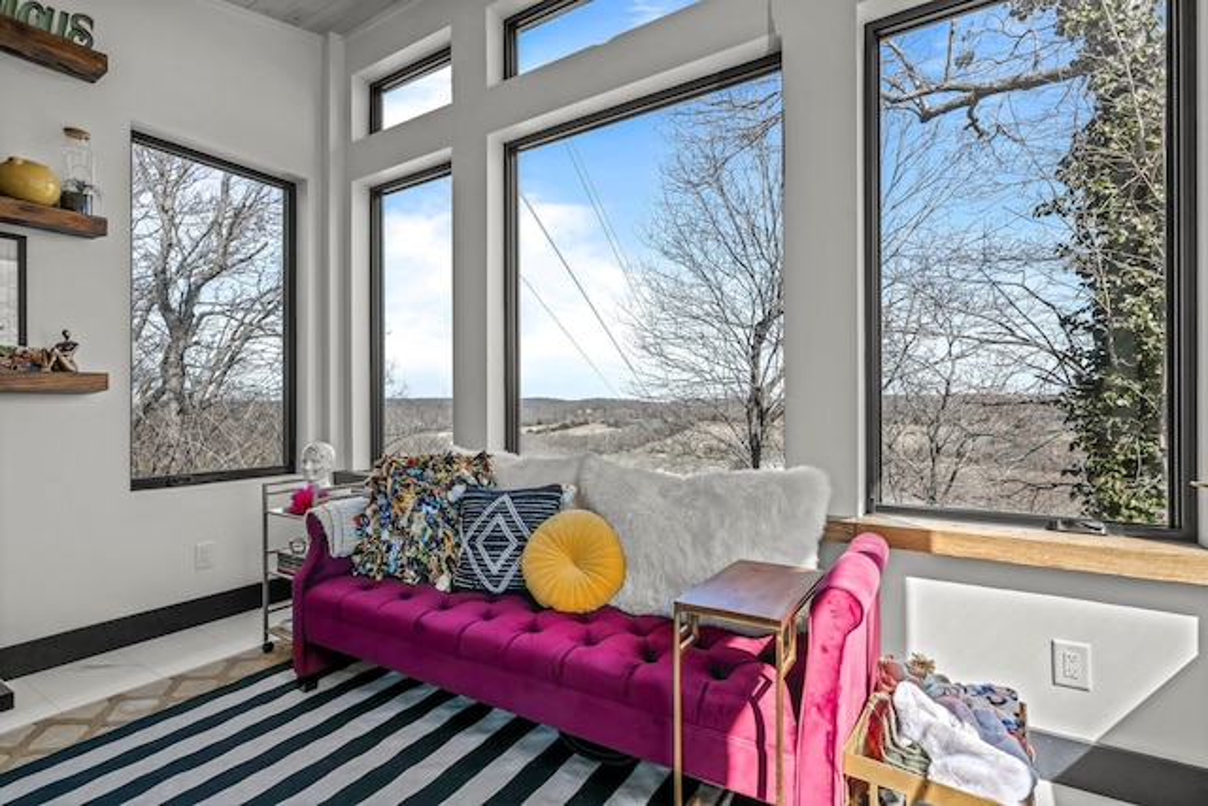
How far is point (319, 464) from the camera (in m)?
3.21
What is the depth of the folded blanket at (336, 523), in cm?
259.0
